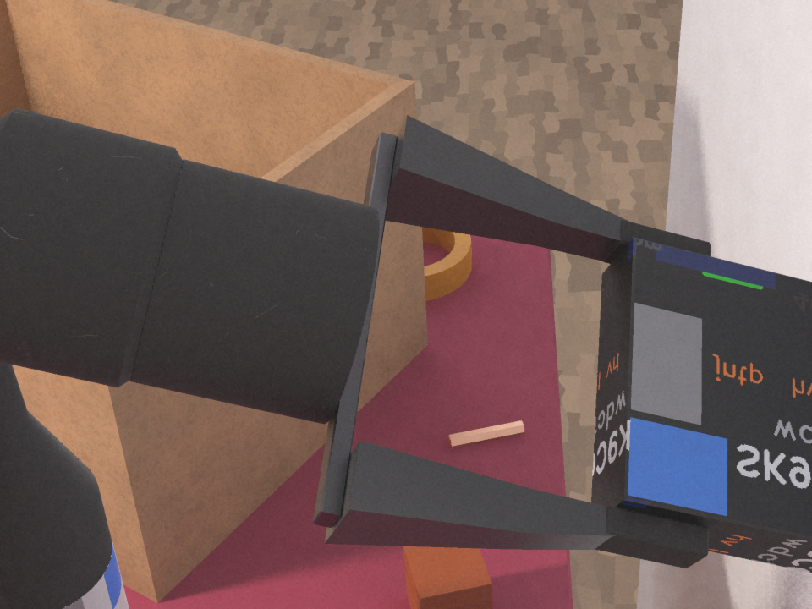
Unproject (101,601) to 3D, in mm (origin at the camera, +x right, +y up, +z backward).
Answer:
(-146, -143, -651)

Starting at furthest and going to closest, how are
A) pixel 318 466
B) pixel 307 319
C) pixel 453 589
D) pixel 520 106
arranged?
pixel 520 106 > pixel 318 466 > pixel 453 589 > pixel 307 319

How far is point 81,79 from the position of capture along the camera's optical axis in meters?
1.083

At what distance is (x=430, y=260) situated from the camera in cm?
111.8

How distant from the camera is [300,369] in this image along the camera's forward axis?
0.378 meters

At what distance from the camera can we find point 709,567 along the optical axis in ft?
3.278

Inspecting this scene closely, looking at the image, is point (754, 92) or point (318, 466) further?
point (318, 466)

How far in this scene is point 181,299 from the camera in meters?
0.367

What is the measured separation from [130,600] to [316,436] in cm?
17.1

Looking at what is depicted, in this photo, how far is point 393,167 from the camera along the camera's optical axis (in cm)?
43.0

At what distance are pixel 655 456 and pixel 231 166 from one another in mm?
683

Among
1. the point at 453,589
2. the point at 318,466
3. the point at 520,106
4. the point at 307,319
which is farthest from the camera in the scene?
the point at 520,106

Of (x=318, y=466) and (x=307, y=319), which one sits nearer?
(x=307, y=319)

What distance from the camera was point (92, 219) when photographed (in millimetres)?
360

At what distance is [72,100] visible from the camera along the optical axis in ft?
3.623

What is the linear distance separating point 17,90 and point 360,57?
209.7 centimetres

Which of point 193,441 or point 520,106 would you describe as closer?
point 193,441

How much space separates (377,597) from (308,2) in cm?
279.4

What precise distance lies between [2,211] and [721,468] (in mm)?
218

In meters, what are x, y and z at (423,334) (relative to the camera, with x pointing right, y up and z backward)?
(0.013, -0.022, -1.015)

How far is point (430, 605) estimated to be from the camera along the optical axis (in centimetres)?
77.3

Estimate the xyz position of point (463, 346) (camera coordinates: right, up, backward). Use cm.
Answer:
(4.3, -3.2, -102.3)

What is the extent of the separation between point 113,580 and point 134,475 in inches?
4.64
